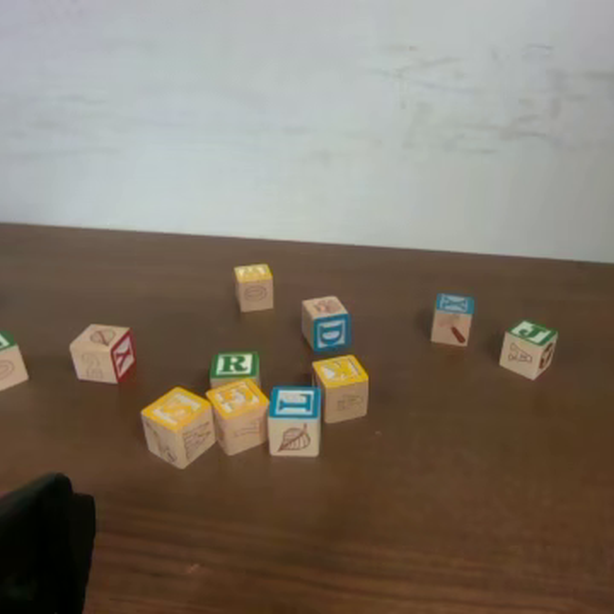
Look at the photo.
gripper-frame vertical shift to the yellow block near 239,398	down by 122mm
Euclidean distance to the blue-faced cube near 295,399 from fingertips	250mm
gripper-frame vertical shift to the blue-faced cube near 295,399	down by 124mm
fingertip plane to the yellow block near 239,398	214mm
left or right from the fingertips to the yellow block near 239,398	left
